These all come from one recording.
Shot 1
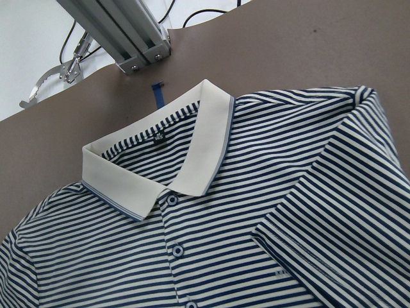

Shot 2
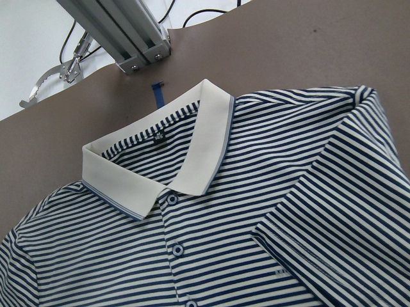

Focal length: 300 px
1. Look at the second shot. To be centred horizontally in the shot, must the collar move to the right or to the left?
Right
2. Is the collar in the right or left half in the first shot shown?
Left
